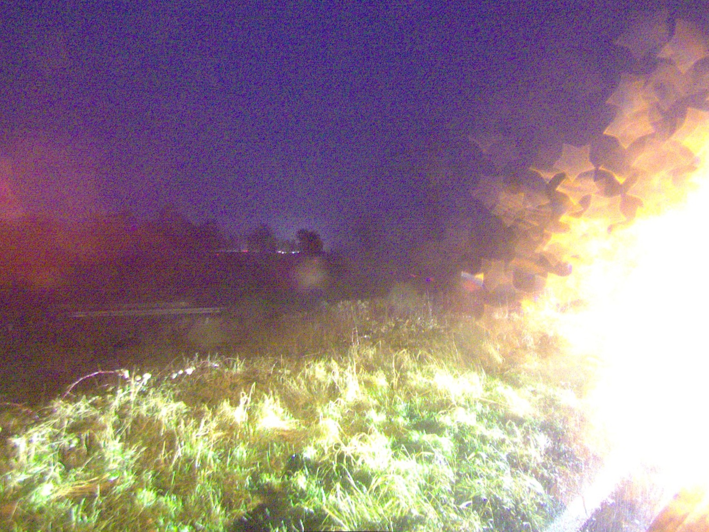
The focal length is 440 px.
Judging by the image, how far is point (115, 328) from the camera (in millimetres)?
26679

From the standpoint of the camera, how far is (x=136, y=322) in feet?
89.7

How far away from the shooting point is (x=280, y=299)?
1782 inches

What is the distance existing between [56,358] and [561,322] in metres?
23.1

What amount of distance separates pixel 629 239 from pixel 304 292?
3629 cm

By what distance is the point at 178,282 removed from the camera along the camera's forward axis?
76.4m

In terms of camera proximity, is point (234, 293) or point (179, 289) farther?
point (179, 289)

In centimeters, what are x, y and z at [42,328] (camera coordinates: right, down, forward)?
(-1720, 330, 2400)

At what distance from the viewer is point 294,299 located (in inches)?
1799

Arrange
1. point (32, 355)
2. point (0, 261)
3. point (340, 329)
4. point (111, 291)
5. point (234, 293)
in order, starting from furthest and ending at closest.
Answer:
1. point (0, 261)
2. point (111, 291)
3. point (234, 293)
4. point (32, 355)
5. point (340, 329)

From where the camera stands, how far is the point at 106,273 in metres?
74.4

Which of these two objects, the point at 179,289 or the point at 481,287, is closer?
the point at 481,287

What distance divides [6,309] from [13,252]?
40.1m

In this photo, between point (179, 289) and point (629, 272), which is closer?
point (629, 272)

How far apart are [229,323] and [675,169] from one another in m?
27.8

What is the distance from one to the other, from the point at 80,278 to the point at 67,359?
56.8 metres

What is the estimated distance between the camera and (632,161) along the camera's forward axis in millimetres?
76122

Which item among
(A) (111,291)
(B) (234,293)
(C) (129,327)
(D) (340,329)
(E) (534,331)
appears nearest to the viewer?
(E) (534,331)

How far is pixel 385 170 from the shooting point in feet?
7.10

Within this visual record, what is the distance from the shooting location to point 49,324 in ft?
82.4

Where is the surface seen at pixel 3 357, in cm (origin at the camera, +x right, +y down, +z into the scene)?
(-1570, 392, 1948)

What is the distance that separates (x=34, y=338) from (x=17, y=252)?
189 feet

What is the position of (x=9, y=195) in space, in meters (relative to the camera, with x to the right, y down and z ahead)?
(-24.16, -4.75, 30.38)
